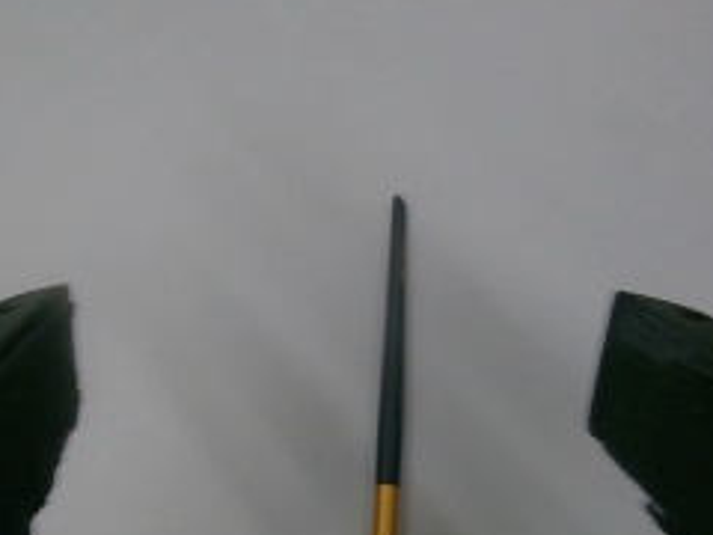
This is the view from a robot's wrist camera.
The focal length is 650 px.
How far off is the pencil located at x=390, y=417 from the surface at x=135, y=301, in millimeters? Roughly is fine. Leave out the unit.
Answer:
102
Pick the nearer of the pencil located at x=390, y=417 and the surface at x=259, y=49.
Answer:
pencil located at x=390, y=417
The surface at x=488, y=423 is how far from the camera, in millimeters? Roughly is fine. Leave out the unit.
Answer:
220
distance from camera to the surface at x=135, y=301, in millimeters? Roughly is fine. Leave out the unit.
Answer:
234
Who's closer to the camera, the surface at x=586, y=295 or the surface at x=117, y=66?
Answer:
surface at x=586, y=295
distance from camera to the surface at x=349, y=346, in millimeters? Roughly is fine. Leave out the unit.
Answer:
230
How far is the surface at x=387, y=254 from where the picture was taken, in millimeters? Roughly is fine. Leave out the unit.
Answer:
248
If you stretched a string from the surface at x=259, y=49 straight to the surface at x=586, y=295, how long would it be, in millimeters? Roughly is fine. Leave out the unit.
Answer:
175
